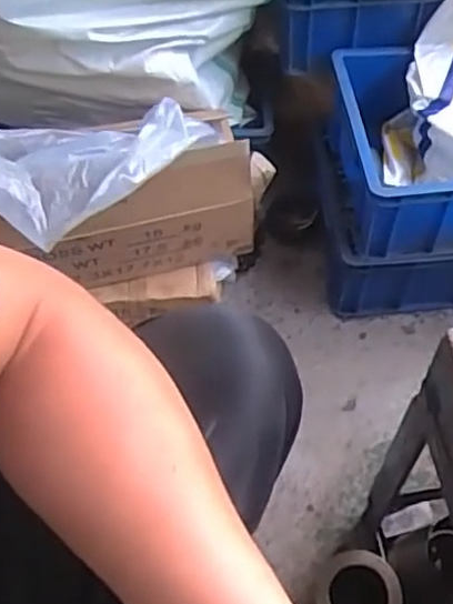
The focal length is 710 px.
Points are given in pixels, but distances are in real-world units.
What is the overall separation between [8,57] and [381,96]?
54.2 cm

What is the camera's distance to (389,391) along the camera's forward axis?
1021mm

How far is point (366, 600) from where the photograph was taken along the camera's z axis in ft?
2.442

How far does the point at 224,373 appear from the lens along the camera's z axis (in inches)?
19.07

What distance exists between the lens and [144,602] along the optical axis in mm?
402

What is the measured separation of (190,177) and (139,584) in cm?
56.2

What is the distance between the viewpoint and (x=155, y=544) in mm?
395

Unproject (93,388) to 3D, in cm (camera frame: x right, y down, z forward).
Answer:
(-7.2, 4.6, 41.5)

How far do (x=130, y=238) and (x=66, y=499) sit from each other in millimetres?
546

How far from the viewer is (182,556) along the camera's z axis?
39.2 centimetres

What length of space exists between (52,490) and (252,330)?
0.540ft

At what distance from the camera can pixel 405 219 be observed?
90.4 cm

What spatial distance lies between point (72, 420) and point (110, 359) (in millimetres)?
40

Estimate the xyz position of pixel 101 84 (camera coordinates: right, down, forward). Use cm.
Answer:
(-17.4, -30.9, 100.8)

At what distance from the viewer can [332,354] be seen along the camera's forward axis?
3.458 feet

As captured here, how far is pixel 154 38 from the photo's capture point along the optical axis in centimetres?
94.5

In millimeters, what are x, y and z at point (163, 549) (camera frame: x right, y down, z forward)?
(-31, 128, 394)
